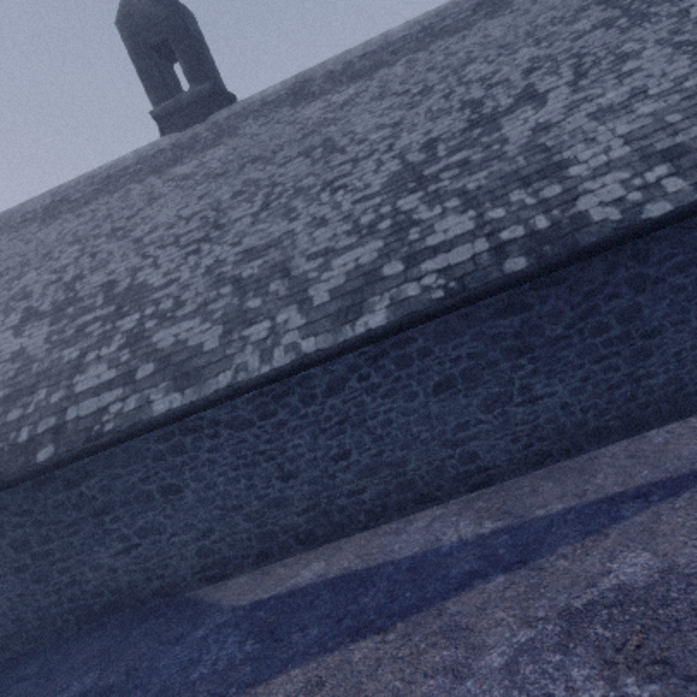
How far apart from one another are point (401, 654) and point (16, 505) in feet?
24.3

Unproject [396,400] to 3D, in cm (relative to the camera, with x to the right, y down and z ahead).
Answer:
(77, 77, 826)

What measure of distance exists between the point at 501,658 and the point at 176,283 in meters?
8.70

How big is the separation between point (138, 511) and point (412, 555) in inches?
186

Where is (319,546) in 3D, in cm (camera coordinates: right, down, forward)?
(-41, 316, 892)

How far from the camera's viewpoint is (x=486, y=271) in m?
7.69

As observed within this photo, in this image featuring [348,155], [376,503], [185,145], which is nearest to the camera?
[376,503]

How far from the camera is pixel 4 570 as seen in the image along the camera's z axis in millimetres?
10145

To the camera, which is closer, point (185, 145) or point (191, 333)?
point (191, 333)

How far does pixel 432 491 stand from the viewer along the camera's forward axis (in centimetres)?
838

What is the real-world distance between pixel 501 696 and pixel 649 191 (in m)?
6.53

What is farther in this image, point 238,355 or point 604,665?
point 238,355

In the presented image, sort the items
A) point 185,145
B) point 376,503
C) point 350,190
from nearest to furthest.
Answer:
point 376,503
point 350,190
point 185,145

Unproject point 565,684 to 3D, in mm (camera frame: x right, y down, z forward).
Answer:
(1714, 2640, 4101)

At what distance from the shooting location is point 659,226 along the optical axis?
6926 mm

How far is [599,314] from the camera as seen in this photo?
744 cm

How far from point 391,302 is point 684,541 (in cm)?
487

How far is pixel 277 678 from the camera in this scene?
19.7ft

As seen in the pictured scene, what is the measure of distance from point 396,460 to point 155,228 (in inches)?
308

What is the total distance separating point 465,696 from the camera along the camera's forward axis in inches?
177

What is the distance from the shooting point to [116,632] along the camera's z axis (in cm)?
929

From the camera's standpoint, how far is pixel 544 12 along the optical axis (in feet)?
37.1
